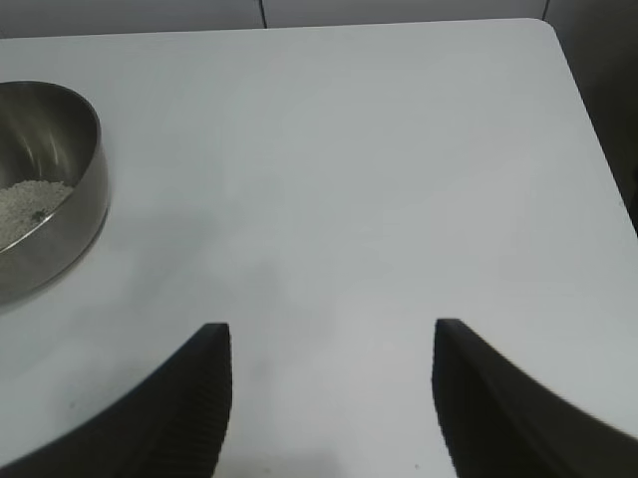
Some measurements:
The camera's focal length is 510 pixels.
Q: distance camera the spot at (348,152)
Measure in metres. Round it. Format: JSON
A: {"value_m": 0.47}
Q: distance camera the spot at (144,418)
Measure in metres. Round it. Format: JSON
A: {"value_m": 0.08}
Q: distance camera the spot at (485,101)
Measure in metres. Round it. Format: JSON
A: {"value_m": 0.51}
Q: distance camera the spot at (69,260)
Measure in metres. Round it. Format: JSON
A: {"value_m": 0.38}
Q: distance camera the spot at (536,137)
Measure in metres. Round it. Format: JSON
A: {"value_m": 0.47}
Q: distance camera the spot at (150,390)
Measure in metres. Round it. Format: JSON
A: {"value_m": 0.09}
